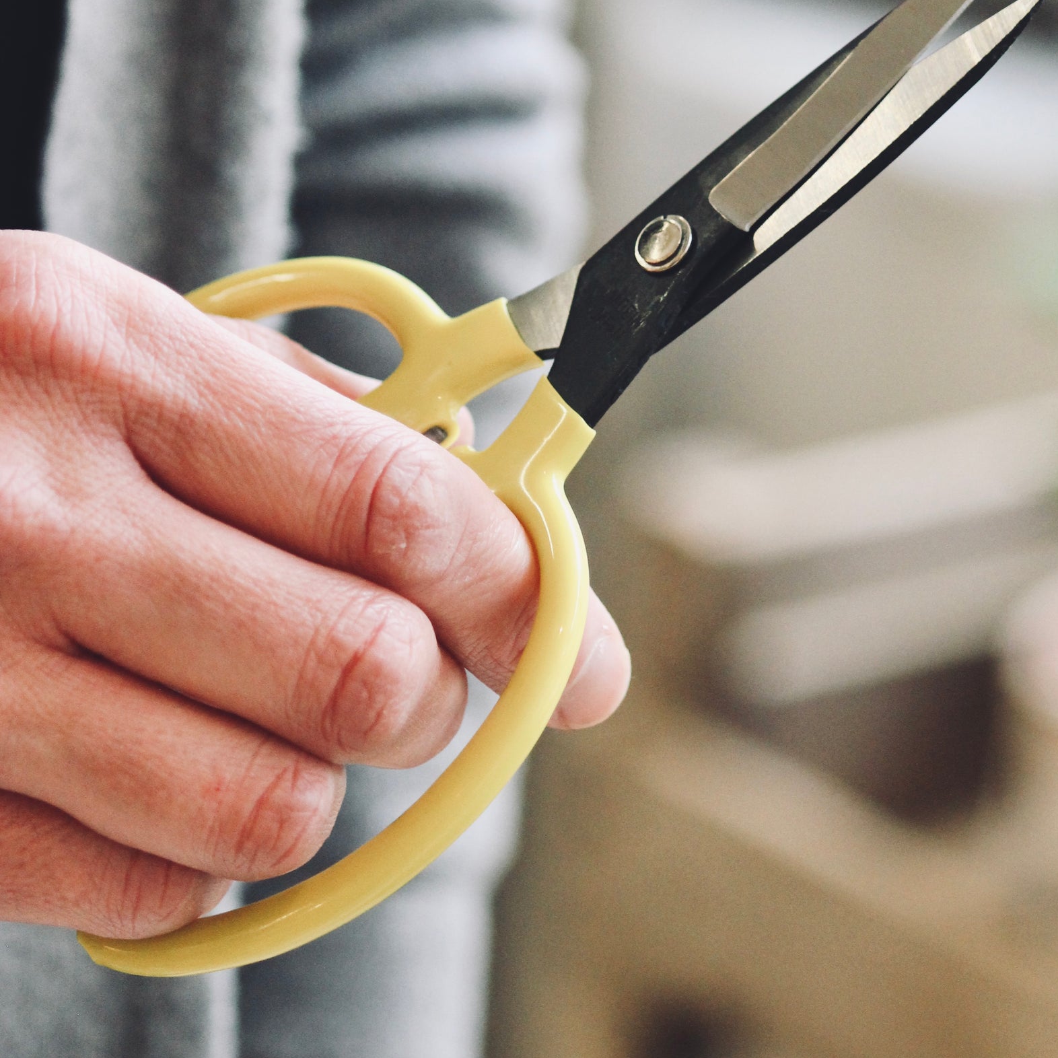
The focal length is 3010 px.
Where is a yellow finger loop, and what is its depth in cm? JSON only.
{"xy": [544, 657], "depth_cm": 32.5}
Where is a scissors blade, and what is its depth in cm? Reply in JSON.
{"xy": [719, 251], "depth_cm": 36.1}
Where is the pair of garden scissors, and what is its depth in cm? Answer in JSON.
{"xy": [583, 388], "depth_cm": 35.6}
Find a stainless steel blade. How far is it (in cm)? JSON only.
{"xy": [851, 93], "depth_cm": 35.9}
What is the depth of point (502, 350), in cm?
37.0
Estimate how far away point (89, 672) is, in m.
0.318
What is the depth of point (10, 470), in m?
0.314
